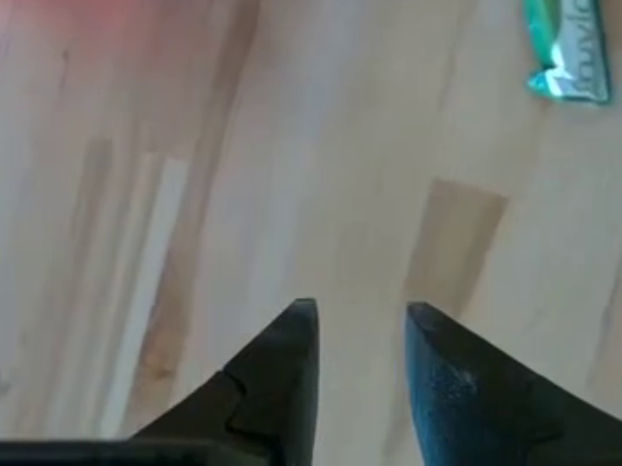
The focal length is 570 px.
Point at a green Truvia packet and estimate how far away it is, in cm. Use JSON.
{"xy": [559, 0], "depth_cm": 21.6}
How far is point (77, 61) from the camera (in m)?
0.218
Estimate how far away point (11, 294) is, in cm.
21.7
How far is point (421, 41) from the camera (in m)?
0.222
